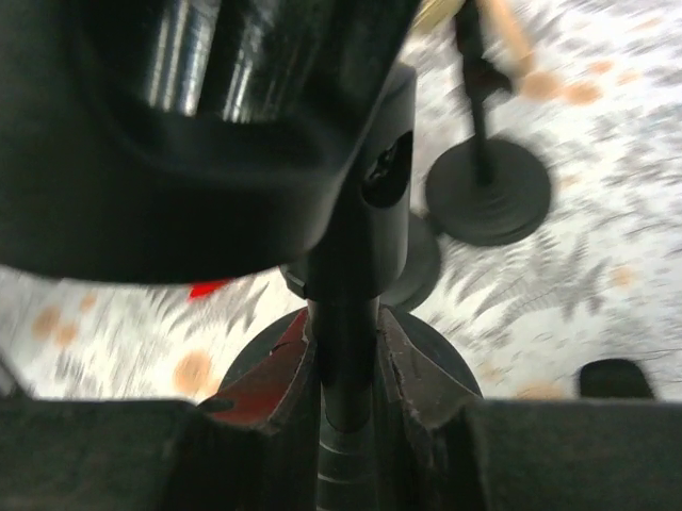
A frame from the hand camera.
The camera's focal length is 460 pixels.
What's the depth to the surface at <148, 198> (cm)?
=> roughly 5 centimeters
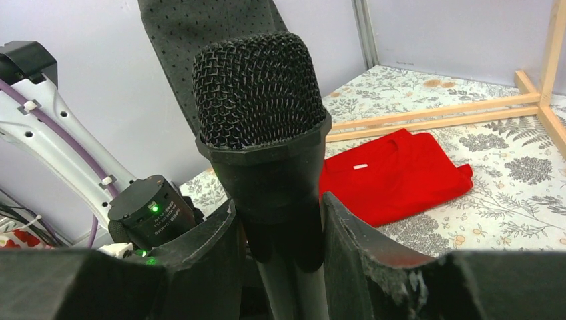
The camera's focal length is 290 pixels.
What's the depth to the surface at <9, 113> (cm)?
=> roughly 26 centimeters
